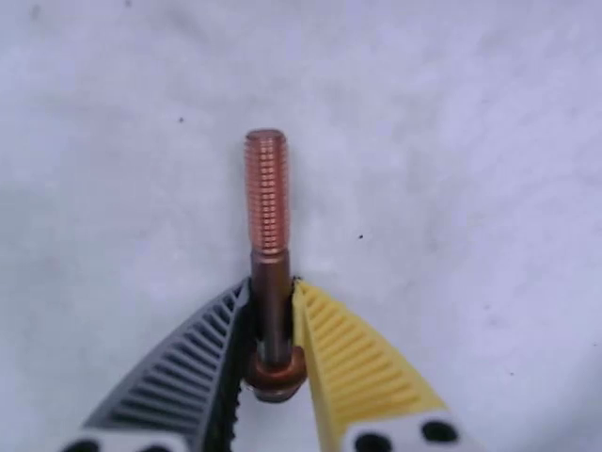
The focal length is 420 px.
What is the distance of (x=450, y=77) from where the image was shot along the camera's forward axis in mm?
116

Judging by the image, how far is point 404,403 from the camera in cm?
8.6

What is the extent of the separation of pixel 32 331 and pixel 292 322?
7.8cm

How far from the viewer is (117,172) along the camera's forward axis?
11.2 cm

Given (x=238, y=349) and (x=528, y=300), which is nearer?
(x=238, y=349)

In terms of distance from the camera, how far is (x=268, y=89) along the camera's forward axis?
0.361ft

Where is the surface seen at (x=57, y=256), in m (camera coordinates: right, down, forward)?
(-0.068, 0.008, 0.119)

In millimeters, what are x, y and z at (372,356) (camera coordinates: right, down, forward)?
(16, 30, 98)

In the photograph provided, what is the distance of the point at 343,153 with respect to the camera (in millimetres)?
120

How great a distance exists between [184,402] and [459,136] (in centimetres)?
10.0

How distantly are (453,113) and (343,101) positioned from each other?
3.2 centimetres

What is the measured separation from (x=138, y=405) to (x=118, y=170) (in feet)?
0.20

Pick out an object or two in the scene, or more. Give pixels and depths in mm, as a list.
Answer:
- bolt [268, 208]: 105 mm

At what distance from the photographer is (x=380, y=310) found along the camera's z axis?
0.14 meters

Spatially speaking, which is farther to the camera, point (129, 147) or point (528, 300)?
point (528, 300)

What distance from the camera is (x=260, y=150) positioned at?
9.9 cm

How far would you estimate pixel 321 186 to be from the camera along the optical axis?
0.12m
